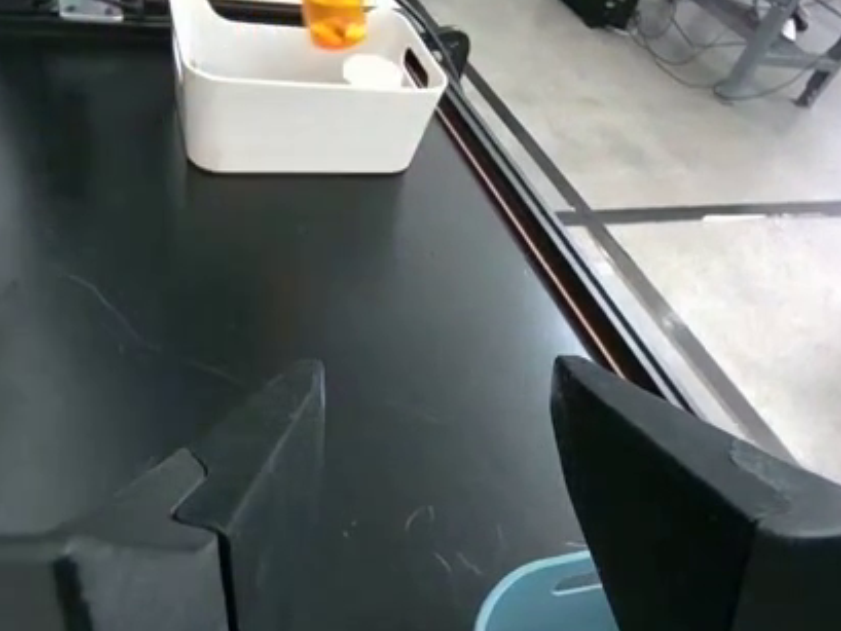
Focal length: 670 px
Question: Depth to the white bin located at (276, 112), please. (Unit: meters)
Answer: 0.461 metres

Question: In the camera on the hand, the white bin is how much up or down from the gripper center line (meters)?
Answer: 0.003 metres up

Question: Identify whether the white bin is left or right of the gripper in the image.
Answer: left

